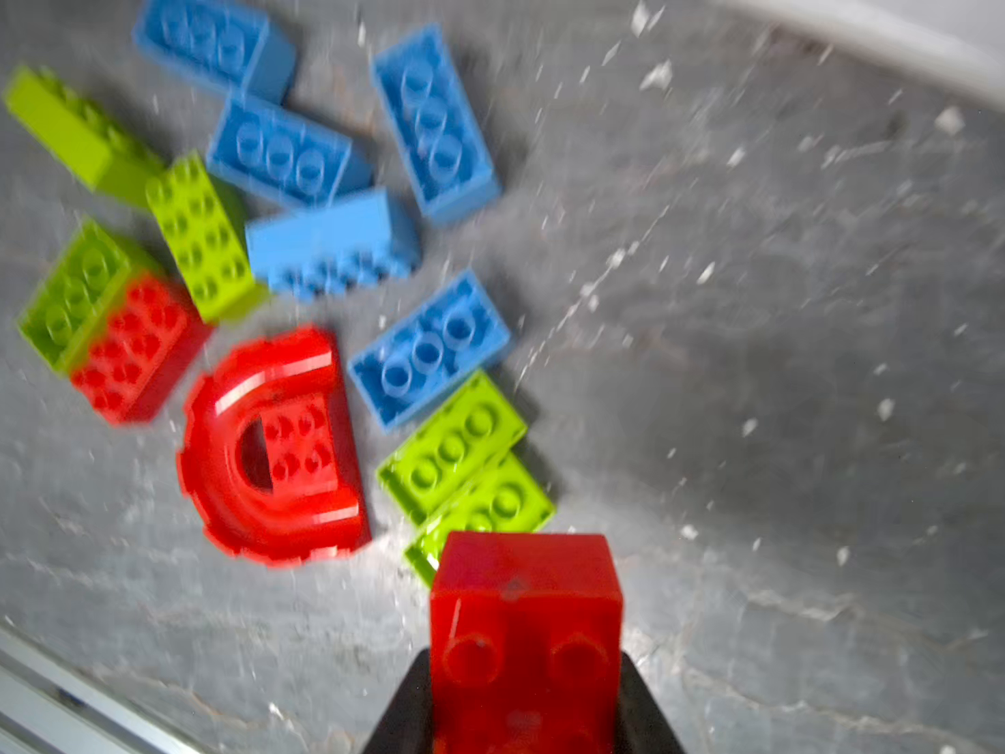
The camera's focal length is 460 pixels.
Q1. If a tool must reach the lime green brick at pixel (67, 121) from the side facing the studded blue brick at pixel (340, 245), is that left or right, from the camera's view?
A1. right

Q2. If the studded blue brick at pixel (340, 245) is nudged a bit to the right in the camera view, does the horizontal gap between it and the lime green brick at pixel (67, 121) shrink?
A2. no

